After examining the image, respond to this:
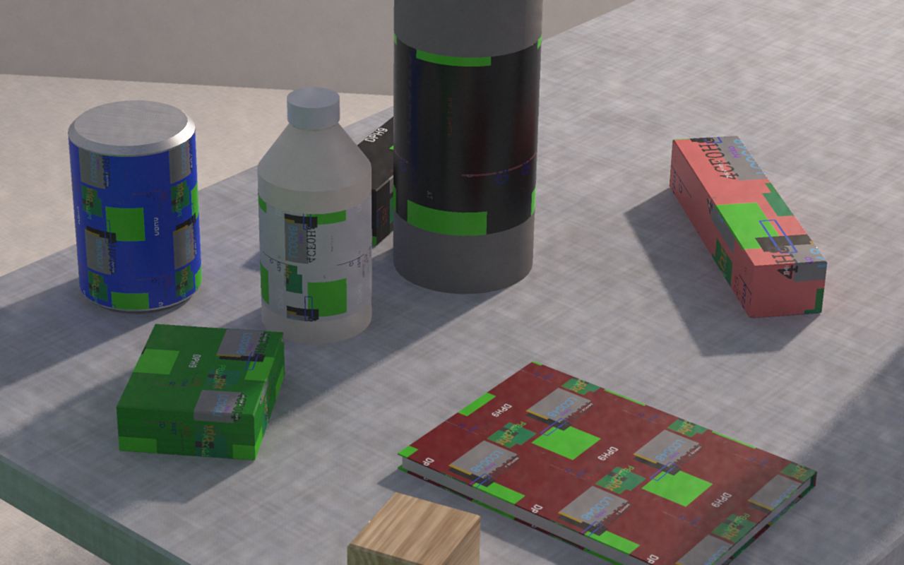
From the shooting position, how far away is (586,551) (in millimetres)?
1053

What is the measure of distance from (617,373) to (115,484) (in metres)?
0.30

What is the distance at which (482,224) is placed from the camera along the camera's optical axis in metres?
1.27

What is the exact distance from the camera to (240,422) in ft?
3.65

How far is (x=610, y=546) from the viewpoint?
1042 millimetres

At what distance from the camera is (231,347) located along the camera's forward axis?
46.06 inches

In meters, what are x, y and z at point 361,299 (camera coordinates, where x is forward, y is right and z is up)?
(1.235, -0.053, -0.010)

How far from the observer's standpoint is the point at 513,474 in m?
1.10

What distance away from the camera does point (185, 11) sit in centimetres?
352.5

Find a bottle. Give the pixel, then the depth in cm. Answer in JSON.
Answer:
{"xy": [315, 225], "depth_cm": 119.6}

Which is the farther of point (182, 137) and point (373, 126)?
point (373, 126)

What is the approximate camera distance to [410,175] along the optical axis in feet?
4.16

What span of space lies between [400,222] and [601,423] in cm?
21.9

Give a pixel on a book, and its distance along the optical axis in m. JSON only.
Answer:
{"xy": [607, 472], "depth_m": 1.100}

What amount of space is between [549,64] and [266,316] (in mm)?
456

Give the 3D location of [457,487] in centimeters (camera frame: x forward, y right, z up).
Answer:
(109.7, 0.3, -10.7)

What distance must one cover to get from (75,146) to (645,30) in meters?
0.61

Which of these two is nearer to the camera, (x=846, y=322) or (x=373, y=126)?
(x=846, y=322)

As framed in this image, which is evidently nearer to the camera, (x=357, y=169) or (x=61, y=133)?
(x=357, y=169)
